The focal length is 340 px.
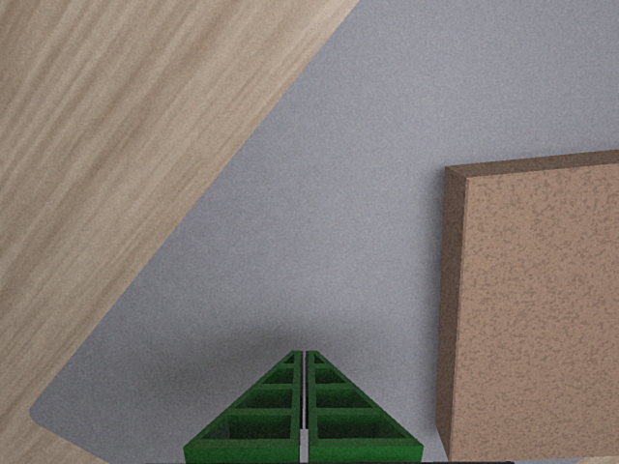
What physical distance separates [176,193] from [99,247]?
4.7 centimetres

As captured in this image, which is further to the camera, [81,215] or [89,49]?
[81,215]

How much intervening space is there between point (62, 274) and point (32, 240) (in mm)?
20

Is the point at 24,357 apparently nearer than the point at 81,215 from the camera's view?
No

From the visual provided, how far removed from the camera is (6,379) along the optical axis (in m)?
0.189

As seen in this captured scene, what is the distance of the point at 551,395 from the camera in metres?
0.152

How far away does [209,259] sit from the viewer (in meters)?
0.158

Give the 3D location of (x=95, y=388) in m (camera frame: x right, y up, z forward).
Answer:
(-0.117, -0.086, 0.189)

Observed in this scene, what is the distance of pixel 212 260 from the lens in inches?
6.24

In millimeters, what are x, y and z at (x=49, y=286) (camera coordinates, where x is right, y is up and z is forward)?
(-126, -26, 167)

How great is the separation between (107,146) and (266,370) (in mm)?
130

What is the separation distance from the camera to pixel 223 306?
16.8 centimetres

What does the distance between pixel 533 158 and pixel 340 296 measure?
9.9cm

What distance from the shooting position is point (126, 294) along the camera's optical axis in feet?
0.546

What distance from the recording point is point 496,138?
0.136 m

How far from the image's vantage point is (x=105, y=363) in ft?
0.599

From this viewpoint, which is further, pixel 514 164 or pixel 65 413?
pixel 65 413
